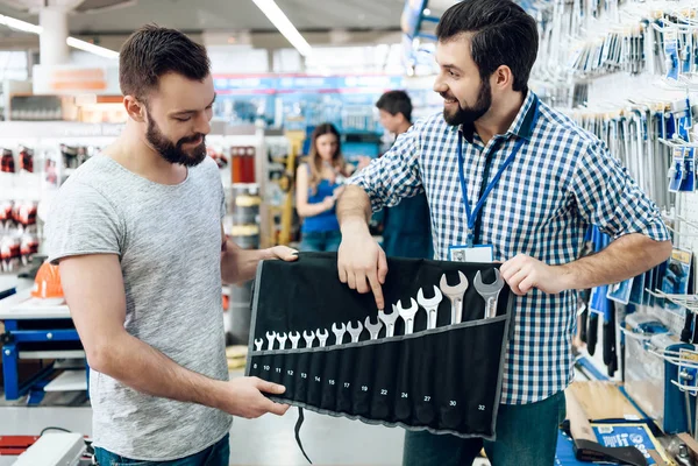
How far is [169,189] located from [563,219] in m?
0.96

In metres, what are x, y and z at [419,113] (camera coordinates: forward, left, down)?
(11.99, -1.27, -2.15)

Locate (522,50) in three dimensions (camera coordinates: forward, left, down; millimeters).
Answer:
(1562, -409, -428)

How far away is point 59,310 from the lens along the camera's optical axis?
4.01 meters

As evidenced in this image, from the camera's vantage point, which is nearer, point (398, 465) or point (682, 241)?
point (682, 241)

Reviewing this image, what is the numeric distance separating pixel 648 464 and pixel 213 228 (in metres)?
1.96

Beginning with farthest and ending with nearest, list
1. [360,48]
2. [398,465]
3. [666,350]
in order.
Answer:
[360,48] → [398,465] → [666,350]

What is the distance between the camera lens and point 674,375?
262 centimetres

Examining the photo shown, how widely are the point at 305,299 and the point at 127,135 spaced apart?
58 cm

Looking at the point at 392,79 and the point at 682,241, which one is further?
the point at 392,79

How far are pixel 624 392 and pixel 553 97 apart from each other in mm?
1983

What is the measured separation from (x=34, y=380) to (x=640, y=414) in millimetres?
3763

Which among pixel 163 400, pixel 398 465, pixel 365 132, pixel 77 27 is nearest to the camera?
pixel 163 400

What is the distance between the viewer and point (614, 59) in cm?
307

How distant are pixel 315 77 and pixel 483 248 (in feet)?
40.9

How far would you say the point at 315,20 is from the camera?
15438 mm

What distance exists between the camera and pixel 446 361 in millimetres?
1509

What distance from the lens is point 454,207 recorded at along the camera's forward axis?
1.67 m

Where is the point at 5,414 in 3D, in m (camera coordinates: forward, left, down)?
(4.09, 2.12, 1.11)

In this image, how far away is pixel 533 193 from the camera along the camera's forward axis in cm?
156

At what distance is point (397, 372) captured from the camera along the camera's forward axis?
5.10 feet

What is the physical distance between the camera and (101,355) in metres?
1.40
